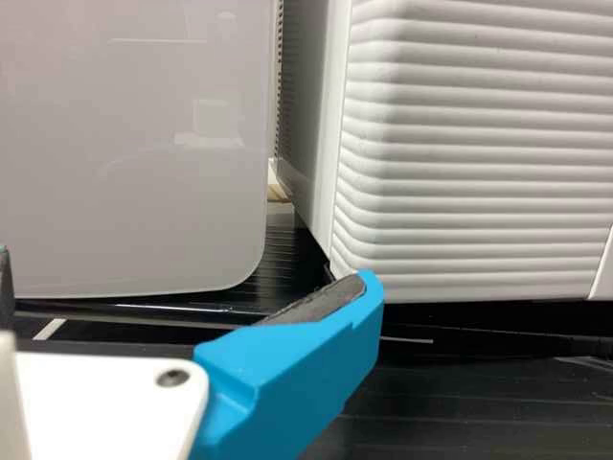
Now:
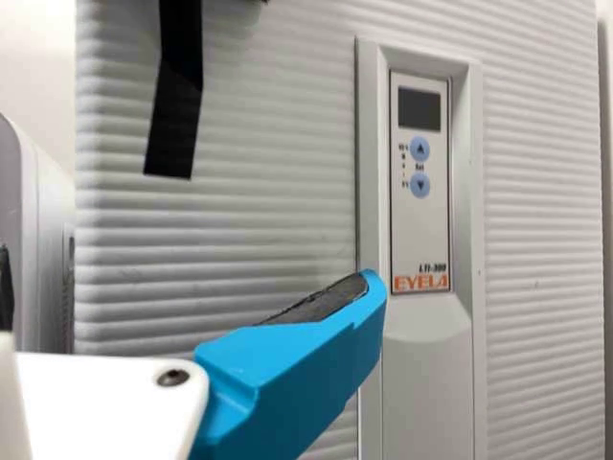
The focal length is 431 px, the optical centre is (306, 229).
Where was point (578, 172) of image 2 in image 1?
out of view
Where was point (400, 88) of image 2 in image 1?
out of view
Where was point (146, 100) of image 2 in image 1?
out of view
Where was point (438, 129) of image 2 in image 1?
out of view
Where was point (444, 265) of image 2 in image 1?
out of view
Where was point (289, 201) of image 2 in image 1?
out of view
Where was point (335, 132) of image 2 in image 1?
out of view
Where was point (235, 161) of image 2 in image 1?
out of view
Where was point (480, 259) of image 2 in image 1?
out of view
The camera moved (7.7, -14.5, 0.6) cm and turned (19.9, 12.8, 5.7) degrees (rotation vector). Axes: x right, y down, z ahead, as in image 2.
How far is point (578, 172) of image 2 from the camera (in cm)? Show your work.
Same point in image 1: out of view, so can't triangulate
Depth ~ 27.6 cm
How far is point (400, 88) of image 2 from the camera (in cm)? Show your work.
Same point in image 1: out of view, so can't triangulate
Depth ~ 23.7 cm
